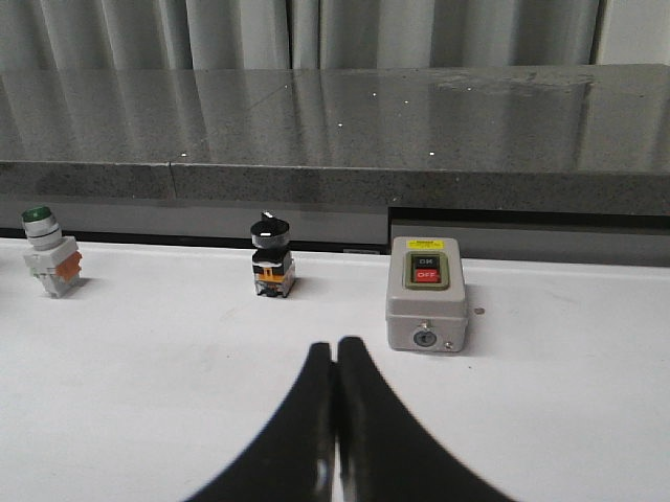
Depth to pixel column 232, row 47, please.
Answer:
approx. 109.7 cm
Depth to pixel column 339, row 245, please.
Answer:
approx. 55.0 cm
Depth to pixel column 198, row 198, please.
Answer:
approx. 53.2 cm
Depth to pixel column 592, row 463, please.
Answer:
approx. 30.0 cm
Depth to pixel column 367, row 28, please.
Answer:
approx. 104.8 cm
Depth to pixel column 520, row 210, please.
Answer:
approx. 47.7 cm
